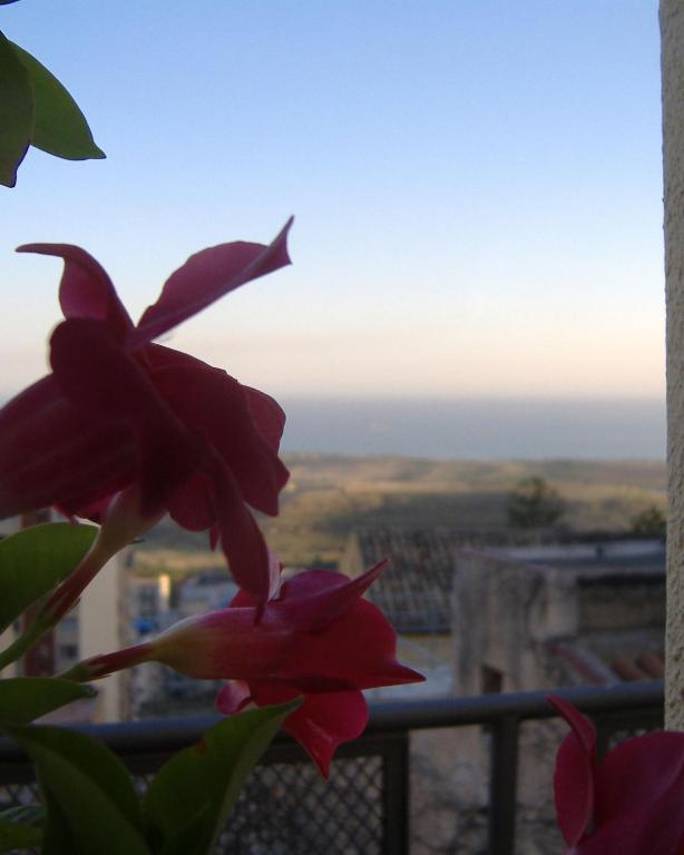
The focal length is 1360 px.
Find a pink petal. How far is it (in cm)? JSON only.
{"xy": [124, 405], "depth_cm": 22.3}
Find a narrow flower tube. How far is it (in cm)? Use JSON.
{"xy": [283, 656], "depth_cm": 25.3}
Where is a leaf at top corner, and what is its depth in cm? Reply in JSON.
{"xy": [57, 115], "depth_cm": 31.6}
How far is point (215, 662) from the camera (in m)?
0.26
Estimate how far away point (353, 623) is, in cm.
25.9
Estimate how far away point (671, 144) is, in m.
0.42
